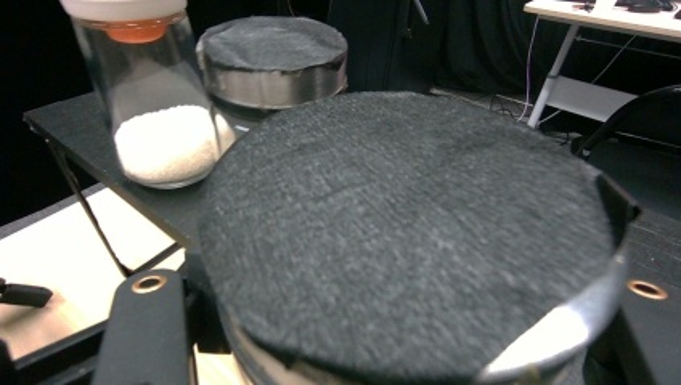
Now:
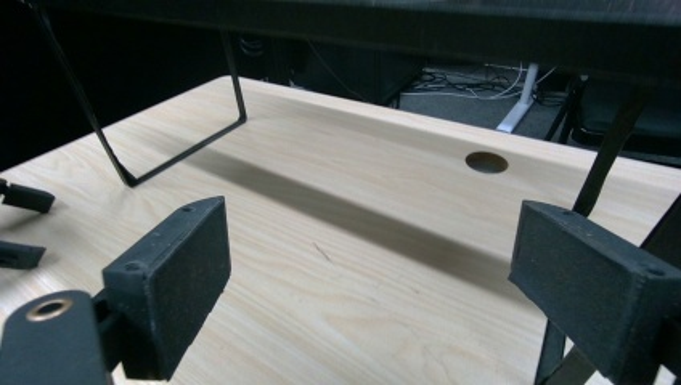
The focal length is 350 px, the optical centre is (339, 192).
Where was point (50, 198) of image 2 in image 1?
[48, 294]
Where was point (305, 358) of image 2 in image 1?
out of view
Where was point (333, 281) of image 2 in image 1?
out of view
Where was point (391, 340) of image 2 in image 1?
out of view
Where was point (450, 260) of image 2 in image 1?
out of view
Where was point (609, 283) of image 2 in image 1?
on the gripper
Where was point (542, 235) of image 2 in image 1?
on the gripper
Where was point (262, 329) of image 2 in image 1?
out of view
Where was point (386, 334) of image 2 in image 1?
out of view
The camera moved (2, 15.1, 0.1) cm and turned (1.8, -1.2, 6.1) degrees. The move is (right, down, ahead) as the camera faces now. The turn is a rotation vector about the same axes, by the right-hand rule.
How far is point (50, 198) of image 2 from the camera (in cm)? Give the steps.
Same point in image 1: (48, 294)
Lens distortion: small
Corrected for the turn = (48, 294) rotated by (-1.8, 1.2, -6.1) degrees = (70, 334)
Parallax in y = 334 − 198 = 136 px
Pixels from centre = 334 − 192 = 142 px
Depth = (focal length × move down − pixels from centre × move ahead) / parallax = (350 × 15.1 − 142 × 0.1) / 136 = (5285 − 14.2) / 136 = 5270.8 / 136 = 38.8 cm
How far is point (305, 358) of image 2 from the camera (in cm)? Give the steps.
Same point in image 1: out of view, so can't triangulate
Depth ≈ 24.6 cm
